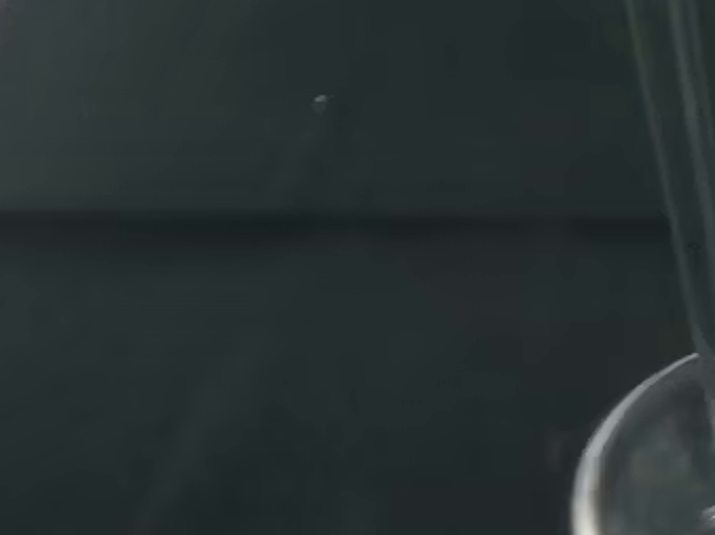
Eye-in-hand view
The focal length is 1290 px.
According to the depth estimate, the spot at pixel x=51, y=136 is 55.7 centimetres from the camera.
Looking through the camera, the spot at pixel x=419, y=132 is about 47.6 centimetres away.
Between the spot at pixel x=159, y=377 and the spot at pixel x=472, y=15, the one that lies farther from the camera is the spot at pixel x=472, y=15.
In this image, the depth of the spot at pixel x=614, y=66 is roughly 46.6 centimetres.
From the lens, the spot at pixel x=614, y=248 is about 40.4 centimetres away.
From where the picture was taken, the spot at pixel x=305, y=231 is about 45.8 centimetres away.
